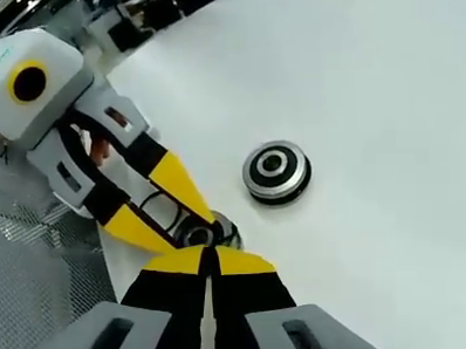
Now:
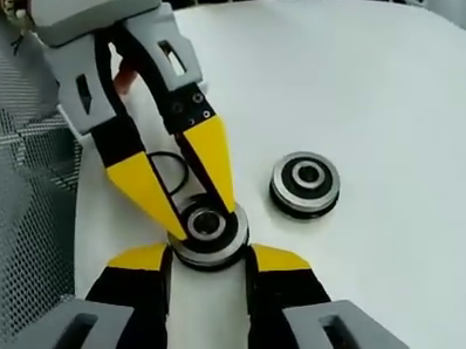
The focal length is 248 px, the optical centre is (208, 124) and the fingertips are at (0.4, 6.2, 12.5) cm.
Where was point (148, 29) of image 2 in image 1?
[93, 103]
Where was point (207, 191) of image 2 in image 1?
[190, 213]
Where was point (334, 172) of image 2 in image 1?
[297, 151]
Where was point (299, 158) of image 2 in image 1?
[261, 152]
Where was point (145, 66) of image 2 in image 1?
[104, 133]
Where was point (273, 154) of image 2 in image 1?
[240, 156]
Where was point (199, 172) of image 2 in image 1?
[177, 202]
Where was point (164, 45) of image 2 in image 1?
[109, 111]
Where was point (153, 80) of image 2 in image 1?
[114, 142]
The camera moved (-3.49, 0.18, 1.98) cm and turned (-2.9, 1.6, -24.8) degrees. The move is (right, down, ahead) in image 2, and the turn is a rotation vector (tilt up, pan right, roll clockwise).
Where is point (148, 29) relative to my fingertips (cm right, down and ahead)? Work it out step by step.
In image 1: (93, 103)
Lens distortion: too large to triangulate
Depth ≈ 13.4 cm
Right of the camera ≈ -3.5 cm
Down from the camera ≈ -5.5 cm
Offset = (right, down, depth) - fingertips = (-3.5, -5.5, 13.4) - (0.4, 6.2, 12.5) = (-3.9, -11.7, 0.9) cm
Between the fingers? no
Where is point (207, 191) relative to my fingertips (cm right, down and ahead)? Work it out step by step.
In image 1: (190, 213)
Lens distortion: small
Without the rotation = (190, 213) rotated by (2.9, -1.6, 24.8) degrees = (151, 183)
Disparity in x = 151 - 207 = -56 px
Pixels from centre = 151 - 208 = -57 px
Depth = (focal length × move right - pixels from centre × move ahead) / disparity = (248 × (-3.49) - (-57) × 1.98) / (-56) = (-865.52 - (-112.86)) / (-56) = -752.66 / (-56) = 13.4 cm
Right of the camera = (x - centre x) × depth / focal length = (207 - 208) × 13.4 / 248 = -0.1 cm
Down from the camera = (y - centre y) × depth / focal length = (191 - 124) × 13.4 / 248 = 3.6 cm
Offset = (right, down, depth) - fingertips = (-0.1, 3.6, 13.4) - (0.4, 6.2, 12.5) = (-0.5, -2.6, 0.9) cm
Between the fingers? no
